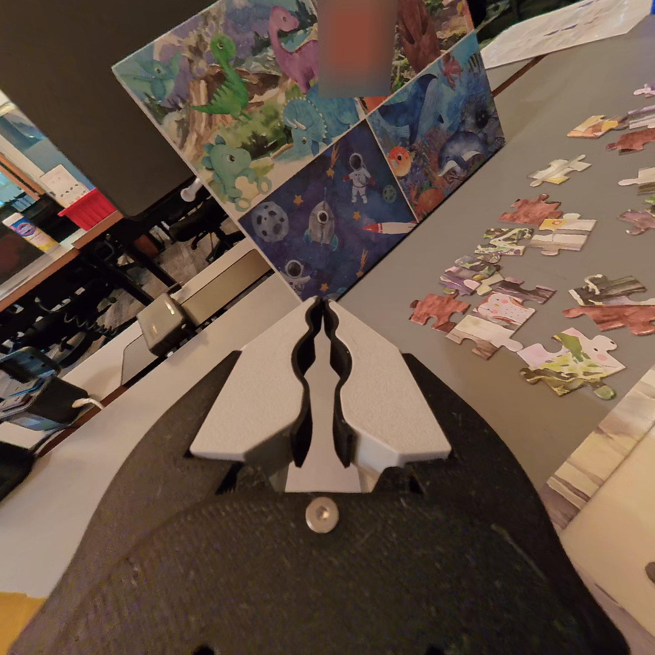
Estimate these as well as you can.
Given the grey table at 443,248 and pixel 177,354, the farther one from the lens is pixel 177,354.
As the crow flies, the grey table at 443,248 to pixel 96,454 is 0.405 meters.
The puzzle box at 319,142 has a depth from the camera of 0.233 meters.
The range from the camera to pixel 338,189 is 0.248 meters.
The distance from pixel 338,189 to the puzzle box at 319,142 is 0.040 meters.
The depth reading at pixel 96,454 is 0.286 meters.
